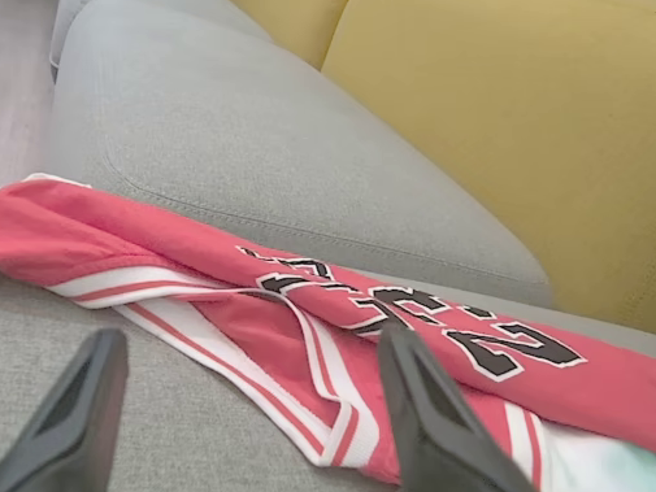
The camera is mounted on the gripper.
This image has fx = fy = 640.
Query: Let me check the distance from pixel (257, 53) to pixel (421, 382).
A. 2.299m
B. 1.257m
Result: B.
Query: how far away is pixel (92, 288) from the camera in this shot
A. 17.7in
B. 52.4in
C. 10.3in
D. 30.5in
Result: C.
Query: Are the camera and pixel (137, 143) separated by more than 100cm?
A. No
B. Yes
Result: A.
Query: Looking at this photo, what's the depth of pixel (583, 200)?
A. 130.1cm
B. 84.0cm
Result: B.
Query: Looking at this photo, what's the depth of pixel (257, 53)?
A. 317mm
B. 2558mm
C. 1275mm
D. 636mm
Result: C.
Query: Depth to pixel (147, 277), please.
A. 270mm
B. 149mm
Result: A.
